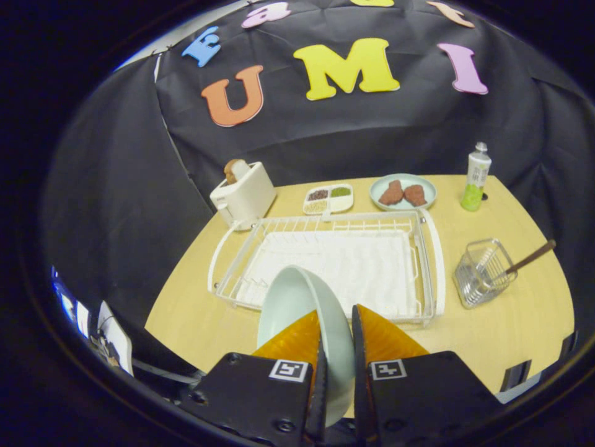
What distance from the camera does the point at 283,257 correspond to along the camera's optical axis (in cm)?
48.4

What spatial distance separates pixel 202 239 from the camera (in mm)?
715

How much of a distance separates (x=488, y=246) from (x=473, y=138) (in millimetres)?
617

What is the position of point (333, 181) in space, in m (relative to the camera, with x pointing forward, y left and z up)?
(0.759, -0.135, 0.188)

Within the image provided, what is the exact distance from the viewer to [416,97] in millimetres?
486

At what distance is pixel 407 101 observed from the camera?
1.677ft

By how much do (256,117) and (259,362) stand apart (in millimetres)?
880

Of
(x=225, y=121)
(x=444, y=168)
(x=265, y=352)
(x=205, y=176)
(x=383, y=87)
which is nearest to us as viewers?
(x=265, y=352)

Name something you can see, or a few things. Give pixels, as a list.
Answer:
- tilted wire basket (483,273)
- white wire dish rack (336,261)

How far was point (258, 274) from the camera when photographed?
0.464 m

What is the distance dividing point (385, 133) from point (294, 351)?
791mm

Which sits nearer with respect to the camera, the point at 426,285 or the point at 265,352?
the point at 265,352

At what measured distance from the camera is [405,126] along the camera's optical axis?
0.586 metres

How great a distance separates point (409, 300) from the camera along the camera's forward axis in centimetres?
28.3

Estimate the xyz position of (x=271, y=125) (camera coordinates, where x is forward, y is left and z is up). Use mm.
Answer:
(730, 131, 460)

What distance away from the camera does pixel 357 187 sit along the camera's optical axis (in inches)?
26.06

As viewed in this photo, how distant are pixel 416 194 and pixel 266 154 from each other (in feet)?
2.100

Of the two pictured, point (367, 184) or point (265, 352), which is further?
point (367, 184)
